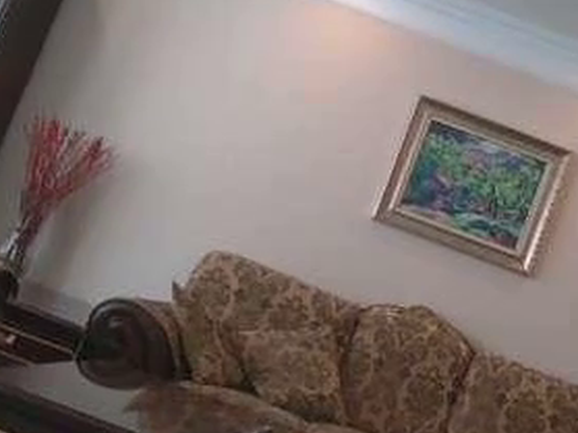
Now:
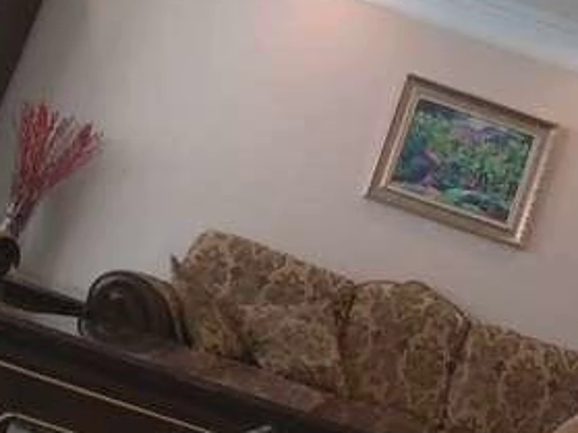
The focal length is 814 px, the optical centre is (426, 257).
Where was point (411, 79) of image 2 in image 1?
[423, 101]
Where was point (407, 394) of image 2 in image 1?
[406, 424]
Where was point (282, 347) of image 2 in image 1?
[282, 375]
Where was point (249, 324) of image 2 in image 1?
[250, 350]
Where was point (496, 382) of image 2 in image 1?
[496, 414]
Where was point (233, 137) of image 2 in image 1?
[243, 155]
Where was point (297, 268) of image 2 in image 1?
[301, 292]
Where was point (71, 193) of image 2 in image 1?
[81, 207]
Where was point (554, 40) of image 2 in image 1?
[571, 64]
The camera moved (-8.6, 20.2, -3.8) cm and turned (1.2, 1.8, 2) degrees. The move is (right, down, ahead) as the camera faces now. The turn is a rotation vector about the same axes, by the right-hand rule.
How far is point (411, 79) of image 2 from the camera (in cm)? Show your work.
Same point in image 1: (423, 101)
Lens distortion: small
Without the rotation = (423, 101) rotated by (-1.2, -1.8, -2) degrees = (392, 119)
Disparity in y = 119 - 79 = 40 px
Pixels from centre = 119 - 257 = -138 px
Depth = (focal length × move down - pixels from centre × move ahead) / disparity = (814 × 20.2 - (-138) × (-3.8)) / 40 = (16442.8 - 524.4) / 40 = 15918.4 / 40 = 398.0 cm
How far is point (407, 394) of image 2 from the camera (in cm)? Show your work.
Same point in image 1: (406, 424)
Lens distortion: small
Without the rotation = (406, 424) rotated by (-1.2, -1.8, -2) degrees = (386, 443)
Disparity in y = 443 - 394 = 49 px
Pixels from centre = 443 - 257 = 186 px
Depth = (focal length × move down - pixels from centre × move ahead) / disparity = (814 × 20.2 - 186 × (-3.8)) / 49 = (16442.8 - (-706.8)) / 49 = 17149.6 / 49 = 350.0 cm
